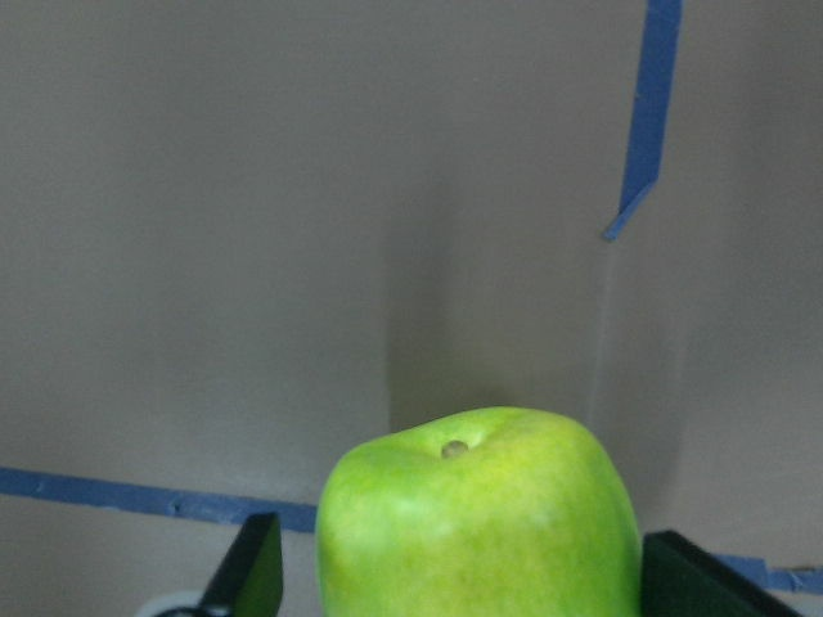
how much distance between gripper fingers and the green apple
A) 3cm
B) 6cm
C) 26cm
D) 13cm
A) 3cm
